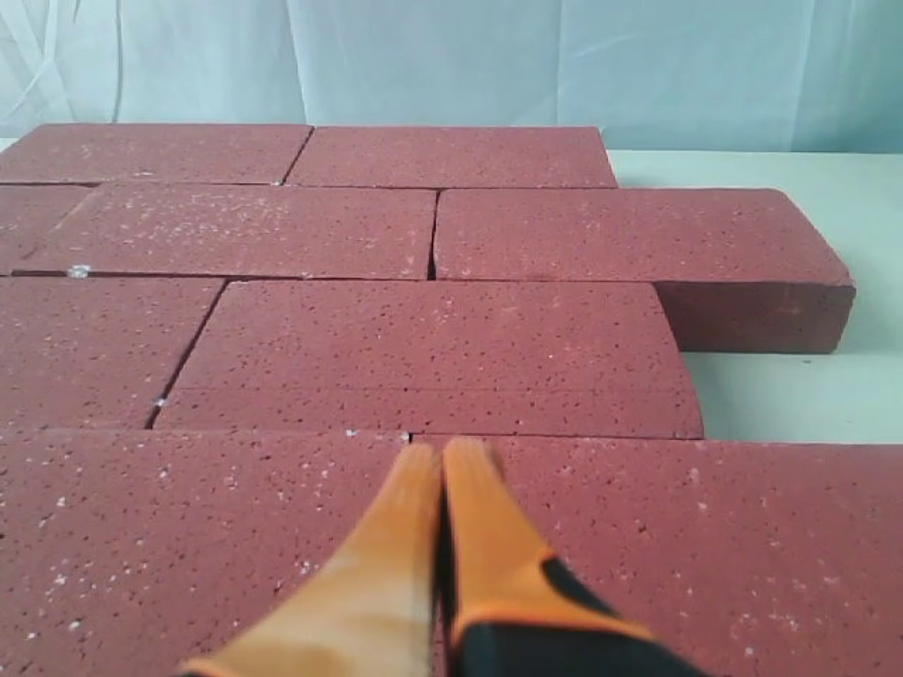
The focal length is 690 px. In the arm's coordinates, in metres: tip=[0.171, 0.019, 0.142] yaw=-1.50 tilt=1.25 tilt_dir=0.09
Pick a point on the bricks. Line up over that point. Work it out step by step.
Bricks: pixel (425, 354)
Going straight down, the gripper lands: below the image
Error right in the image: about -0.015 m
Error up in the image: about 0.174 m
Image right, in the arm's axes = (cos(yaw), sin(yaw)) = (cos(-1.50), sin(-1.50)) = (0.071, -0.997)
Image up, in the arm's axes = (-sin(yaw), cos(yaw)) = (0.997, 0.071)
Move = error right * image right + error up * image up = -0.015 * (0.071, -0.997) + 0.174 * (0.997, 0.071) = (0.172, 0.027) m
New position = tip + move = (0.171, 0.019) + (0.172, 0.027) = (0.343, 0.046) m
Length of the move = sqrt(0.172^2 + 0.027^2) = 0.174 m
Lined up to begin with (within 0.02 m)? 0.174 >= 0.02, so no
